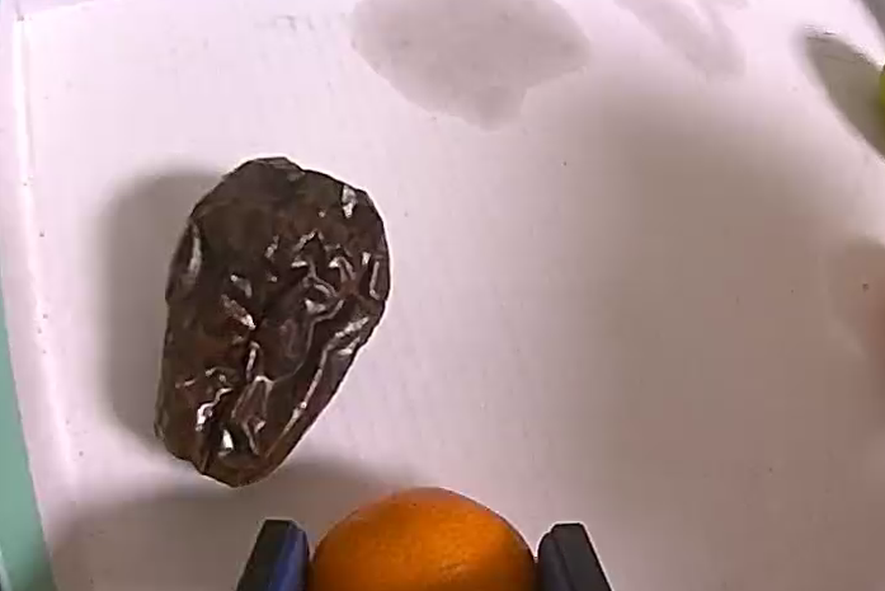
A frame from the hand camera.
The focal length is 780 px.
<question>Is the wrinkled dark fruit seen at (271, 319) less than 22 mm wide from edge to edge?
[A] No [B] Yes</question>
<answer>[A] No</answer>
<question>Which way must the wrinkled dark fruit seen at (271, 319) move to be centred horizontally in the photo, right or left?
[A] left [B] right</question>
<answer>[B] right</answer>
